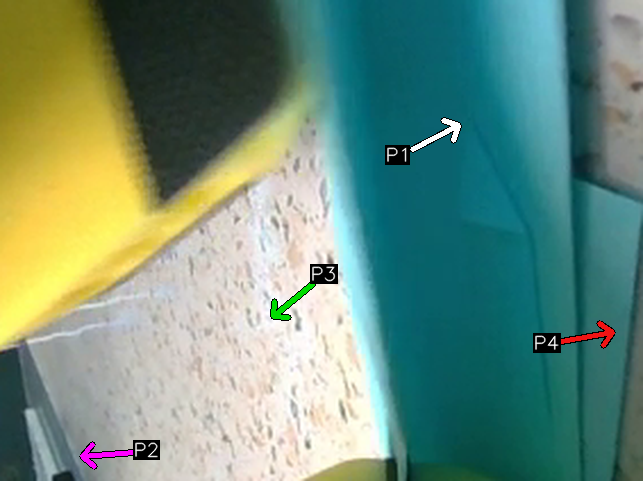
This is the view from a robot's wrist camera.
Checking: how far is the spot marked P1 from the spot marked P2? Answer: 16.1 in
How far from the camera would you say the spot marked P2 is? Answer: 17.8 in
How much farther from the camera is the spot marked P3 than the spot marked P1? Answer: 2.7 in
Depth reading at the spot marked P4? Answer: 2.9 in
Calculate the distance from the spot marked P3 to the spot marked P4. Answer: 3.4 in
